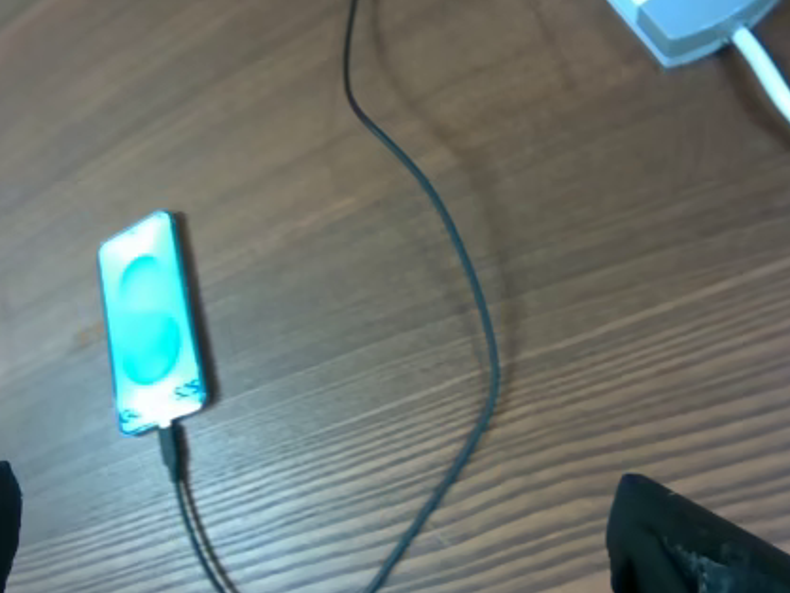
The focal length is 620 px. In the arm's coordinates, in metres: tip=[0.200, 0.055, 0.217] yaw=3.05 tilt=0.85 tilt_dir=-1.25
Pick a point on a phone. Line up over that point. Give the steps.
Phone: pixel (140, 259)
Where the gripper would land: (514, 496)
Error right in the picture ≈ -0.236 m
Error up in the picture ≈ 0.155 m
Picture right, in the arm's axes = (cos(yaw), sin(yaw)) = (cos(3.05), sin(3.05)) = (-0.996, 0.091)
Picture up, in the arm's axes = (-sin(yaw), cos(yaw)) = (-0.091, -0.996)
Move = error right · picture right + error up · picture up = -0.236 · (-0.996, 0.091) + 0.155 · (-0.091, -0.996) = (0.221, -0.176) m
Goal = tip + move = (0.200, 0.055) + (0.221, -0.176) = (0.421, -0.121) m
Length of the move = √(0.221² + (-0.176)²) = 0.283 m
Lined up before moving (within 0.02 m)? 0.283 ≥ 0.02, so no
